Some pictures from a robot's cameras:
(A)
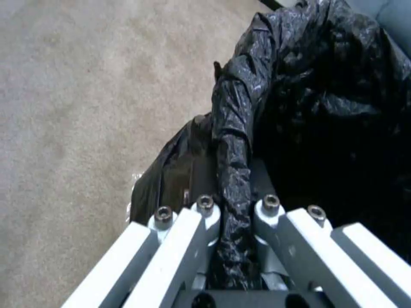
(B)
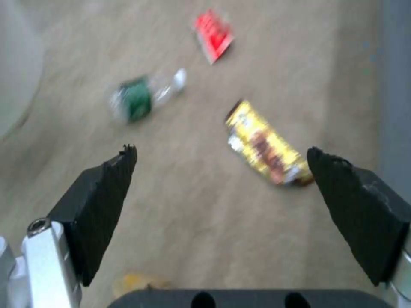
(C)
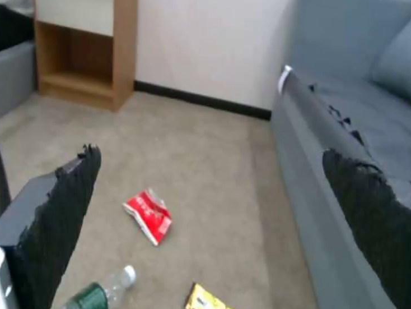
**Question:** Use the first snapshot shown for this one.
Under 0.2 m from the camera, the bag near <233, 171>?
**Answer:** yes

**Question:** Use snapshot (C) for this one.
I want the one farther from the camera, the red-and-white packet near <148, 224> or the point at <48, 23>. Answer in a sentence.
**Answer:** Of the red-and-white packet near <148, 224> and the point at <48, 23>, the one with the larger depth is the point at <48, 23>.

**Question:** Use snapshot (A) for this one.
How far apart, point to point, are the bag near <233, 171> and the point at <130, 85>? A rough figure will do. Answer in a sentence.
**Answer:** The distance from the bag near <233, 171> to the point at <130, 85> is 0.55 m.

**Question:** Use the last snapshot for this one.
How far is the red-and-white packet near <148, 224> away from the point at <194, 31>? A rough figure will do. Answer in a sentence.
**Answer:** As the crow flies, the red-and-white packet near <148, 224> to the point at <194, 31> is 1.02 m.

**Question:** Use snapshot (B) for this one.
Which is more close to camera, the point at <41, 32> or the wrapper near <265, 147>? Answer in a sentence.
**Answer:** From the camera's viewpoint, the closer of the point at <41, 32> and the wrapper near <265, 147> is the wrapper near <265, 147>.

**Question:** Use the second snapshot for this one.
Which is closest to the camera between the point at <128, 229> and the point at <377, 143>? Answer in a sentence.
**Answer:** Between the point at <128, 229> and the point at <377, 143>, the one closer to the camera is the point at <128, 229>.

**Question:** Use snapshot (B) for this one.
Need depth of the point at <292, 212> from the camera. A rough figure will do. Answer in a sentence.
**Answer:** The z-distance from the camera to the point at <292, 212> is 0.39 m.

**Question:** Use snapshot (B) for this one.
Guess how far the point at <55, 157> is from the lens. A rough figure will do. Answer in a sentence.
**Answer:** The distance between the lens and the point at <55, 157> is 0.42 m.

